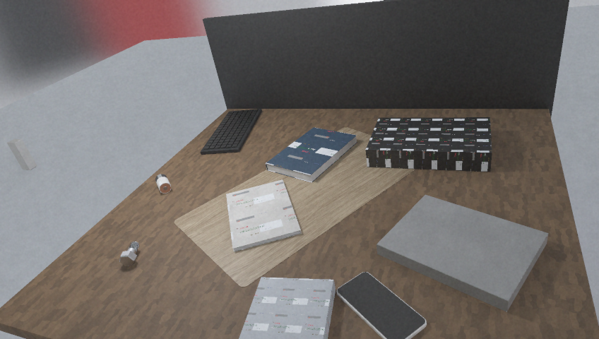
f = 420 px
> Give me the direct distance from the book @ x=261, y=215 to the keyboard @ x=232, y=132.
49.5 centimeters.
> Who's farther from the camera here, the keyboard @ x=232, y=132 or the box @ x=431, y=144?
The keyboard.
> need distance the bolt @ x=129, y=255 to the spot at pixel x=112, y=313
13.6 centimeters.
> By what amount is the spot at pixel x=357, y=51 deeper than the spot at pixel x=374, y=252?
50.4 centimeters.
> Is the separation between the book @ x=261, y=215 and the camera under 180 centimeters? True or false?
True.
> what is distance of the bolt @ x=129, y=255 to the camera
92.3 centimeters.
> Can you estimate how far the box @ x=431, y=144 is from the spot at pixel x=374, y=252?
36.0 centimeters.
